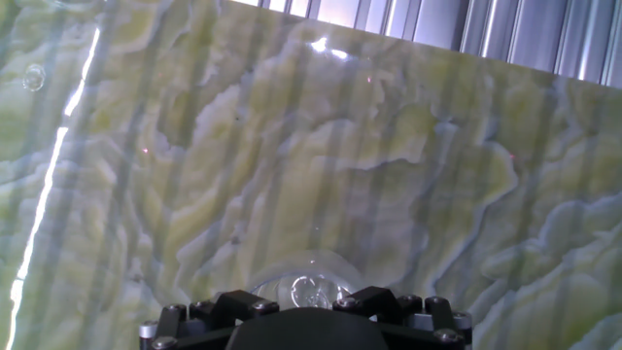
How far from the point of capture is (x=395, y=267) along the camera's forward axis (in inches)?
13.62

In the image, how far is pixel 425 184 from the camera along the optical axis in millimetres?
349

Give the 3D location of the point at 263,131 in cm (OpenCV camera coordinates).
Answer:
(-4.0, -3.1, 35.1)

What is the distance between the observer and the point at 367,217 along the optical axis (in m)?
0.348

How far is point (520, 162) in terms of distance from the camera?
349 millimetres

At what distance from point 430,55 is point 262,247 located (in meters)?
0.203

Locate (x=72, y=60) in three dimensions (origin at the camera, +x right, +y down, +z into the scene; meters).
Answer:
(-0.193, -0.088, 0.353)

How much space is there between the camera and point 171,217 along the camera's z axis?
0.347 metres

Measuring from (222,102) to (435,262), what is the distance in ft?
0.694

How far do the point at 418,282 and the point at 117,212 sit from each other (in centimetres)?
24.3

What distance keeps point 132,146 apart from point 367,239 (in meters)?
0.201

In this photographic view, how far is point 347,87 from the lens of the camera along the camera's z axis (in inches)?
13.88

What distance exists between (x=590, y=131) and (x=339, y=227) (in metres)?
0.213

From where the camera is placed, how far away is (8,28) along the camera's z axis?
0.354m

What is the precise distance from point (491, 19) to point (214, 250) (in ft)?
0.946

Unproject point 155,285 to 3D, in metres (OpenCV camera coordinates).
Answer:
(-0.124, 0.090, 0.345)

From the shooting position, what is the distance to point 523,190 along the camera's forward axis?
0.348 m

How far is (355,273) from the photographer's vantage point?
34.1 centimetres
